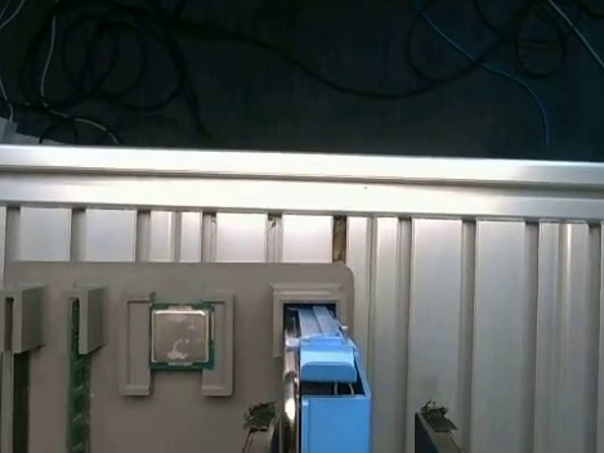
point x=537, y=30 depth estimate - 115 cm
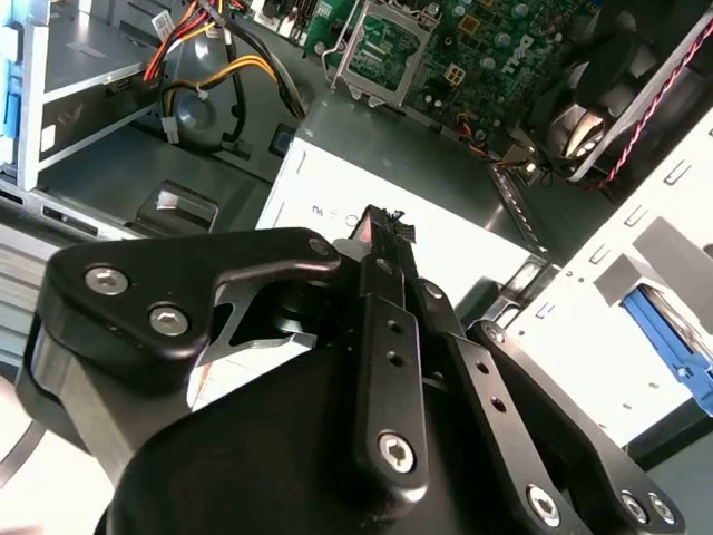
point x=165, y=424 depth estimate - 7 cm
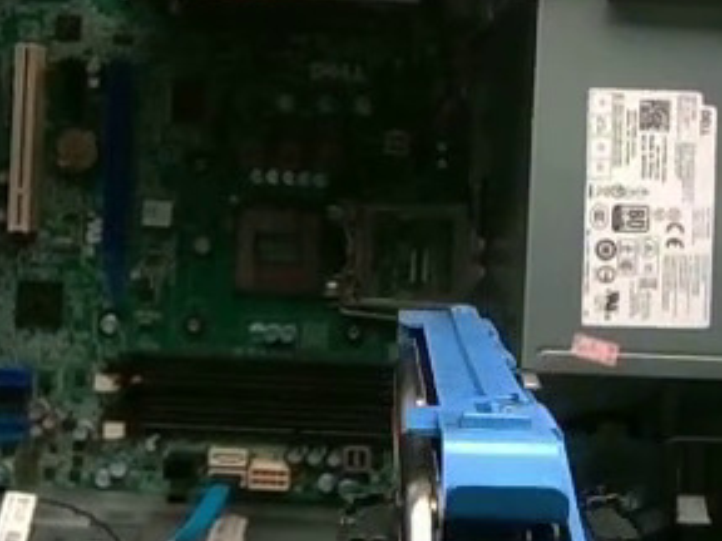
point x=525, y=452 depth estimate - 14 cm
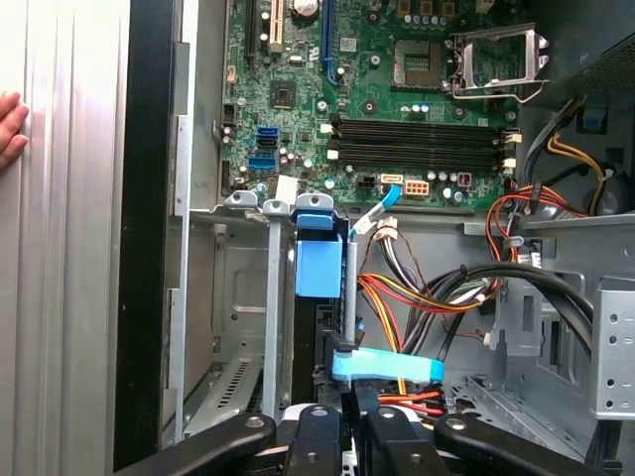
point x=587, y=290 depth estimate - 24 cm
